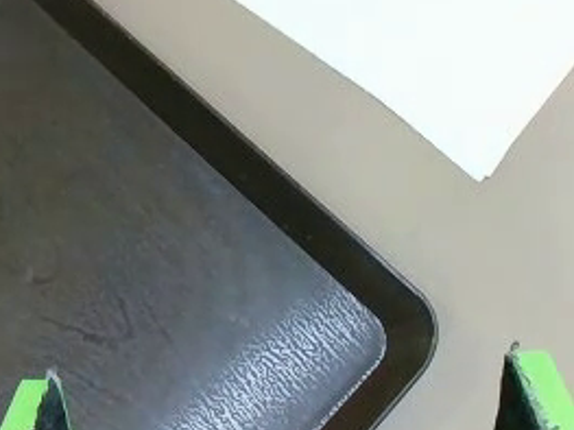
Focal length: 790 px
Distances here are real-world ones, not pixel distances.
Say how far point [282, 40] is from point [243, 426].

Around 25.6 centimetres.

What's the z-distance of point [223, 77] from the camera?

50.5 centimetres from the camera.

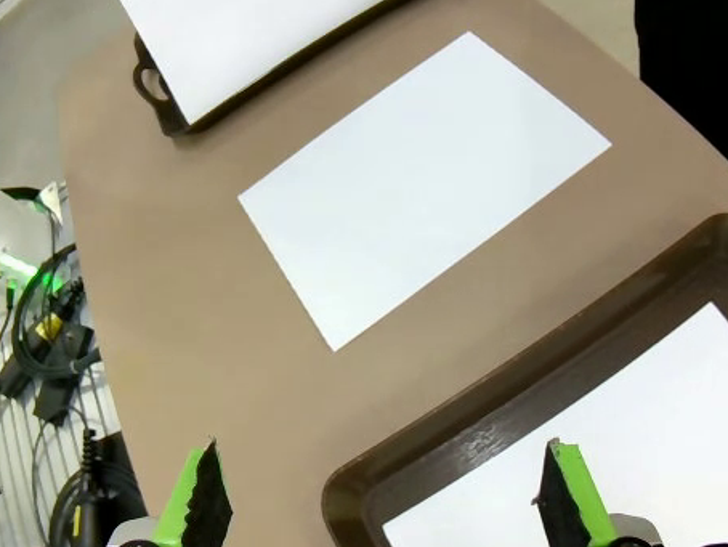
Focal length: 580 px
Say how far point [443, 119] is from point [457, 143].

Around 3.5 centimetres.

What's the z-distance of point [448, 138] from the camera?

52.9 centimetres from the camera.

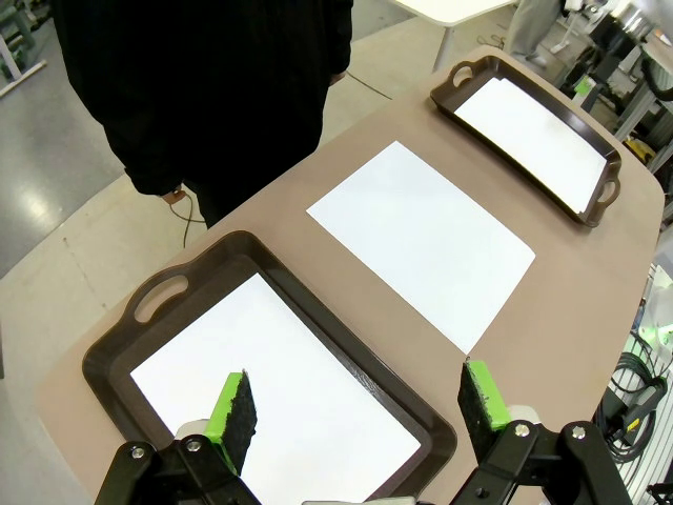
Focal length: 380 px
Say how far point [417, 311] is from point [432, 450].

Around 18.1 centimetres.

What's the z-distance of point [314, 479] from the camera?

38.5 centimetres from the camera.

